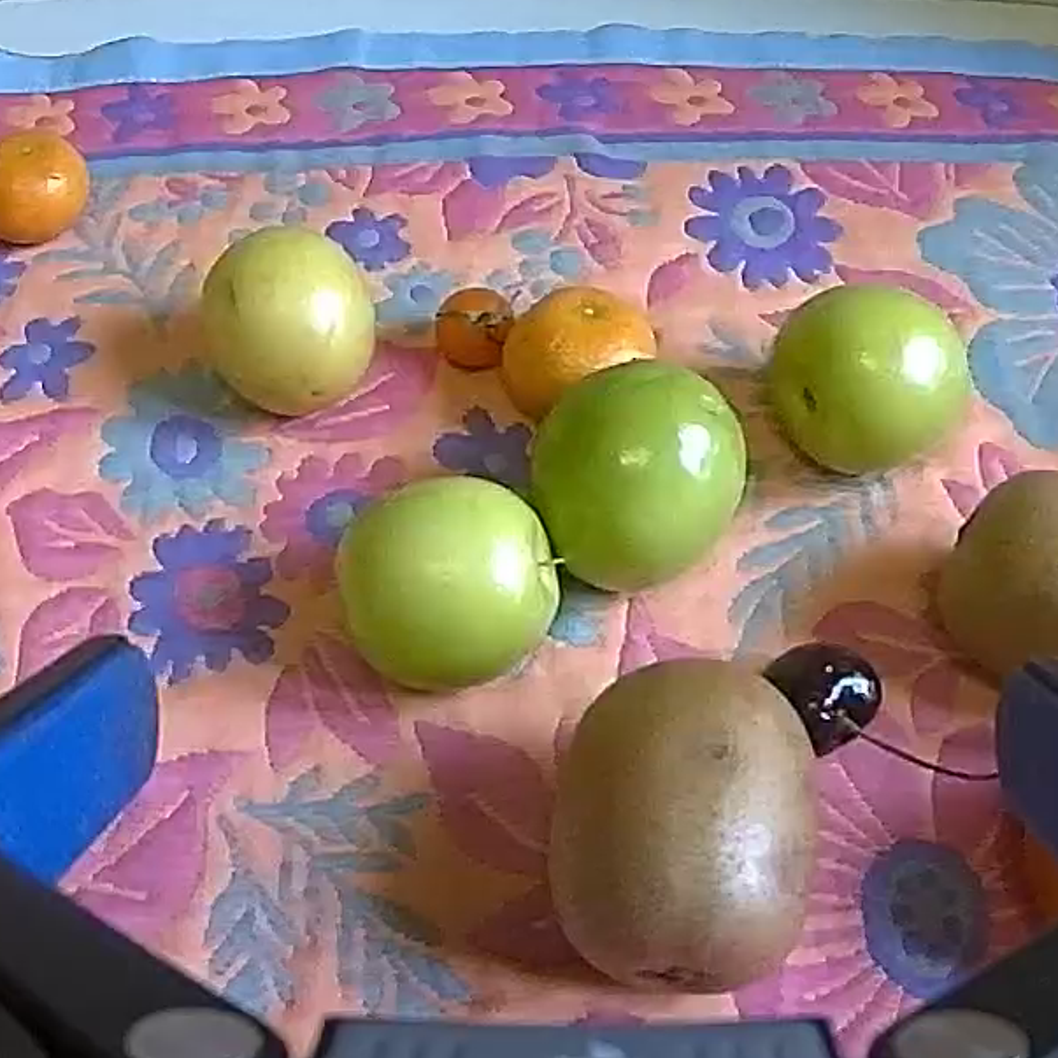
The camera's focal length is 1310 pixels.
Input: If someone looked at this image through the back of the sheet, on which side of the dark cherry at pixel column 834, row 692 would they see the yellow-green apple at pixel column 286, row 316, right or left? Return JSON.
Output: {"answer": "right"}
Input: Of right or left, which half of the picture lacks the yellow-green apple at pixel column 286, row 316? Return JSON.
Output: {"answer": "right"}
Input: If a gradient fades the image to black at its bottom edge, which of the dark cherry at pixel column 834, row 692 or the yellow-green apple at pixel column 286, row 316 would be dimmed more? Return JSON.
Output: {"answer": "the dark cherry"}
